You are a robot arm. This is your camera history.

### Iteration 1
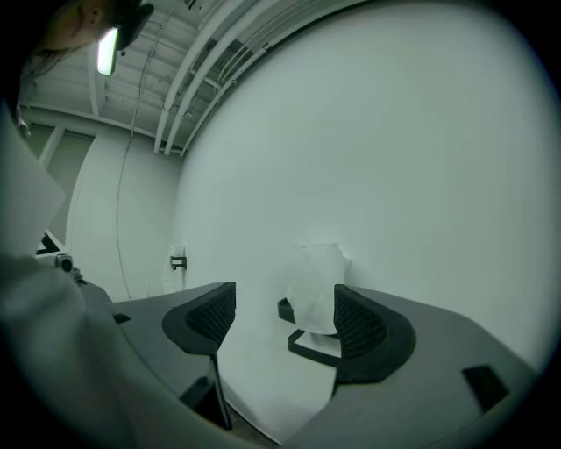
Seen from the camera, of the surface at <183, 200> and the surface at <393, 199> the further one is the surface at <183, 200>.

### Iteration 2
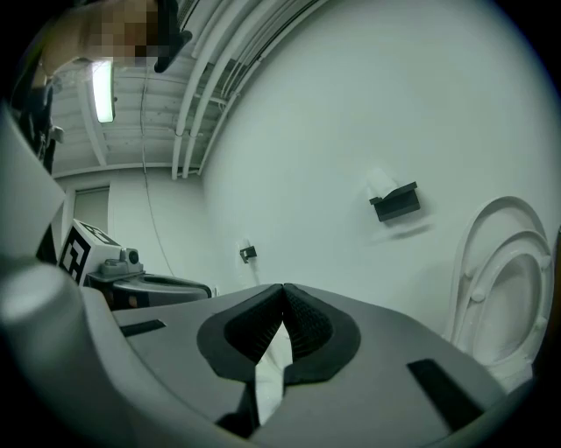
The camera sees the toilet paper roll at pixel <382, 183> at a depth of 0.376 m.
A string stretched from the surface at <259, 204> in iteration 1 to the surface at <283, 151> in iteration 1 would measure 0.172 m.
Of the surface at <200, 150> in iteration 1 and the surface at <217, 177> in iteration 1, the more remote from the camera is the surface at <200, 150> in iteration 1.
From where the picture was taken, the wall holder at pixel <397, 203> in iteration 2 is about 0.412 m away.
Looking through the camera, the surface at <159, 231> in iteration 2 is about 1.528 m away.
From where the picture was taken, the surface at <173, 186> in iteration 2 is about 1.822 m away.
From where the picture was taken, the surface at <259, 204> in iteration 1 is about 0.390 m away.
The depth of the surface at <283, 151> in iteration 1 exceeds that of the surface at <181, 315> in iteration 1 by 0.319 m.
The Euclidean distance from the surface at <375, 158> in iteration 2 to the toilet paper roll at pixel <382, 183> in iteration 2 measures 0.167 m.
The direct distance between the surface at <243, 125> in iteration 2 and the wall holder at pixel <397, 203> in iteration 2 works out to 1.336 m.
